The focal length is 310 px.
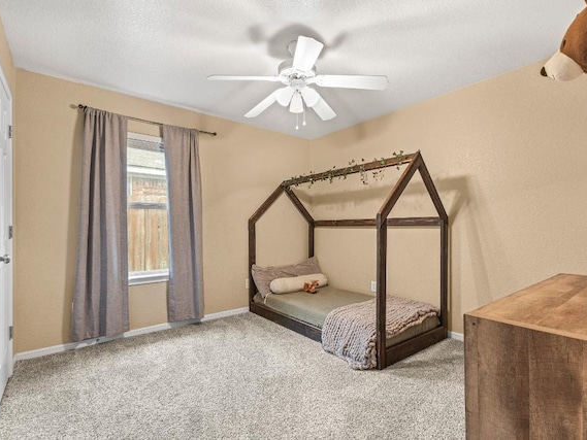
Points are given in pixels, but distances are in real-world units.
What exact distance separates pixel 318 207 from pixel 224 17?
2974mm

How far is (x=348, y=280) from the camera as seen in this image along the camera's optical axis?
413 cm

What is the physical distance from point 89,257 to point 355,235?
9.75 feet

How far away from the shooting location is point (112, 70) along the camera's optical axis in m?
2.74

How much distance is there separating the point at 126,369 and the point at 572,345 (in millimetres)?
2820

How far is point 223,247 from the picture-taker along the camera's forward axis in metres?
3.87

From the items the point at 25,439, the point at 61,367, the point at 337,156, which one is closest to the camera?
the point at 25,439

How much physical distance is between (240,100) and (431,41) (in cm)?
193

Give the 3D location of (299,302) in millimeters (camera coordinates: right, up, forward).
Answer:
(71, -916, 3405)

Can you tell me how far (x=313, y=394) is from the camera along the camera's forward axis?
6.90 feet

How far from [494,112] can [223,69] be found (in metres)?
2.49

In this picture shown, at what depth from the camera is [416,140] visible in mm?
3410

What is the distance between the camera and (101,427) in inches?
70.8

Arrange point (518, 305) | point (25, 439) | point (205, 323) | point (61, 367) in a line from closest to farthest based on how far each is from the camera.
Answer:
1. point (518, 305)
2. point (25, 439)
3. point (61, 367)
4. point (205, 323)

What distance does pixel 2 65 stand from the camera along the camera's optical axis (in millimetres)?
2140

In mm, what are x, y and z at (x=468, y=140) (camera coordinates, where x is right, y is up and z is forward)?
(1716, 776, 2975)

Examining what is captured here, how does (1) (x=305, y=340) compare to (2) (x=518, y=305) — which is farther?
(1) (x=305, y=340)

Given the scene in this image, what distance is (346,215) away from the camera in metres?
4.19

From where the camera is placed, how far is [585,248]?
232 cm

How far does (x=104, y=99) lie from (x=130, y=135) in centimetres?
39

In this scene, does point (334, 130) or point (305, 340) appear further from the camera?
point (334, 130)

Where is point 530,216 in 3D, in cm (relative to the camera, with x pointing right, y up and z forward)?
(202, 3, 259)

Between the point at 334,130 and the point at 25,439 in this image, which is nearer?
the point at 25,439
